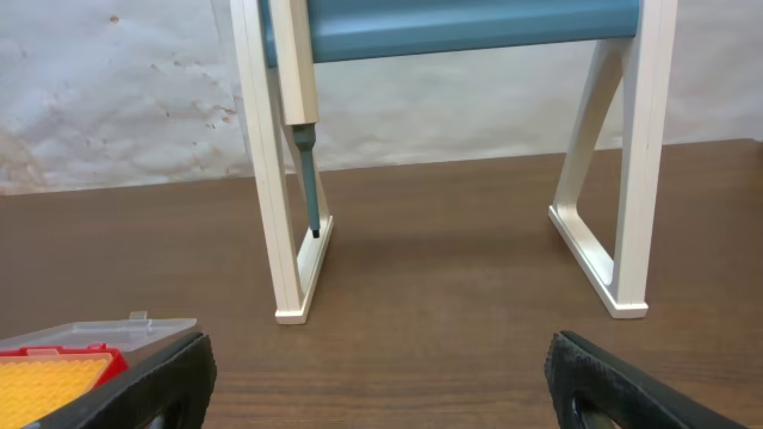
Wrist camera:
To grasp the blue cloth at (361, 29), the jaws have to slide left.
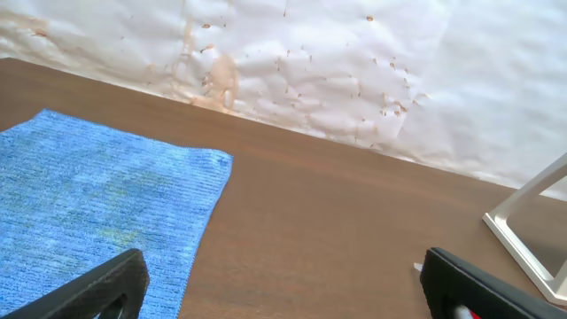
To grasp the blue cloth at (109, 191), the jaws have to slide left.
